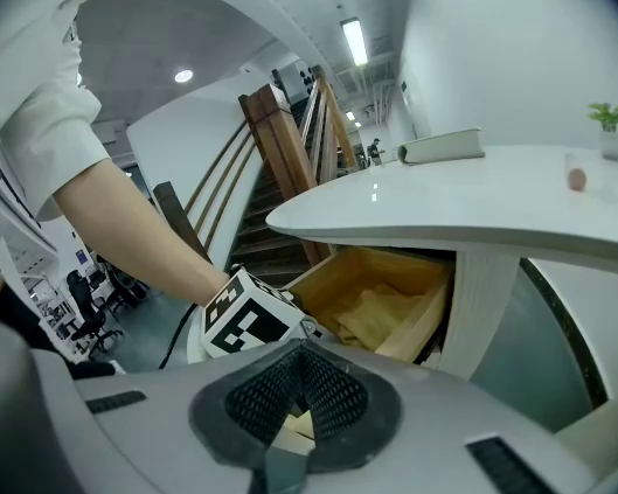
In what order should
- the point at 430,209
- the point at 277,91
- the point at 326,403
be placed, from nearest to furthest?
the point at 326,403
the point at 430,209
the point at 277,91

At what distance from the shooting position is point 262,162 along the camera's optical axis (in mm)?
2991

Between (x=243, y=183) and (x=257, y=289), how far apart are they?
2.759 m

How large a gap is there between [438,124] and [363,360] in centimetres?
274.6

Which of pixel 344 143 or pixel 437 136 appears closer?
pixel 437 136

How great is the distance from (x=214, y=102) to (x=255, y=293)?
3492 millimetres

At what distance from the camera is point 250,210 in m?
2.469

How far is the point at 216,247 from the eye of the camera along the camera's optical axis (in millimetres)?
1969

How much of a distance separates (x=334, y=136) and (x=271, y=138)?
2070mm

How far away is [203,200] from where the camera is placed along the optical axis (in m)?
1.908

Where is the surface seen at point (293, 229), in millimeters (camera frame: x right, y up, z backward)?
(-15, 18, -173)

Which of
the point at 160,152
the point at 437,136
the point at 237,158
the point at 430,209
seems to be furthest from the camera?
the point at 237,158

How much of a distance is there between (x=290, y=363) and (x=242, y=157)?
3105 millimetres

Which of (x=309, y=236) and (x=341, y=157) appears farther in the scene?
(x=341, y=157)

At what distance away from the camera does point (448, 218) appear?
8.2 centimetres

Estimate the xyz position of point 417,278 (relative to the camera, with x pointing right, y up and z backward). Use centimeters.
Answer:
(18.6, -5.3, -27.3)

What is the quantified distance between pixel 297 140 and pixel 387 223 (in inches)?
37.23

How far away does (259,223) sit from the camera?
7.272ft

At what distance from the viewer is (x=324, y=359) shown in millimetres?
80

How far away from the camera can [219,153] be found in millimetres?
2204

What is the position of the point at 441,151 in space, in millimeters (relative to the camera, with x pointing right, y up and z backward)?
(245, 180, -264)

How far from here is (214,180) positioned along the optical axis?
6.817 feet

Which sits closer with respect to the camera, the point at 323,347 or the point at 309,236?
the point at 323,347
